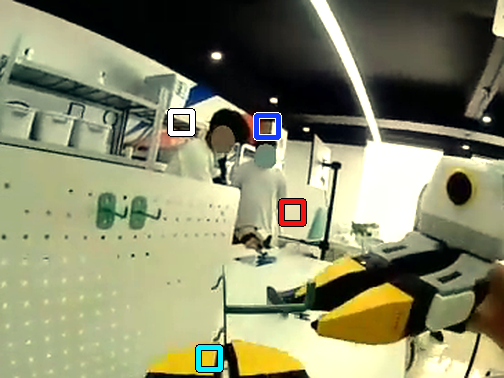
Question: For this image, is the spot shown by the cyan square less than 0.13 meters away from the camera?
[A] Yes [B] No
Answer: A

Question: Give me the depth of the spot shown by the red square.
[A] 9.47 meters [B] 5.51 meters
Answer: B

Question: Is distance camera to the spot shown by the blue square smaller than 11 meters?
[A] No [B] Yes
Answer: B

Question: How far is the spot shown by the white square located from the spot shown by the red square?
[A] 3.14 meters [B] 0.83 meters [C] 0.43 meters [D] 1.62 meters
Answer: A

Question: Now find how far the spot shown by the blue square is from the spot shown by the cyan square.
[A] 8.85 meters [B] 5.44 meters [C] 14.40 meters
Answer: B

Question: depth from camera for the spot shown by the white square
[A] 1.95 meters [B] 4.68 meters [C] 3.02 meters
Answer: C

